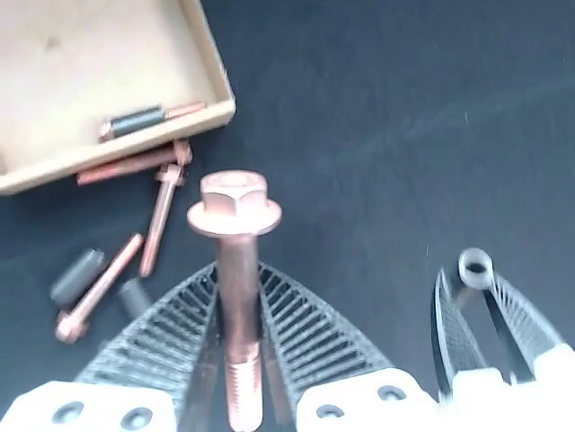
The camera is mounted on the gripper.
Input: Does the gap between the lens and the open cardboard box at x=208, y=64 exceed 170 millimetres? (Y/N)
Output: Y
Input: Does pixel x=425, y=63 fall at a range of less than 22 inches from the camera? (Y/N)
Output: Y
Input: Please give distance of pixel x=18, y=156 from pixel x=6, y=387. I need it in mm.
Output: 151 millimetres
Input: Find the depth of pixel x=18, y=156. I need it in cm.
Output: 26.8 centimetres
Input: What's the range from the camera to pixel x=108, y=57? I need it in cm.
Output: 28.2 centimetres
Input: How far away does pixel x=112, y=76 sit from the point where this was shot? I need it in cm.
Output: 28.2 centimetres
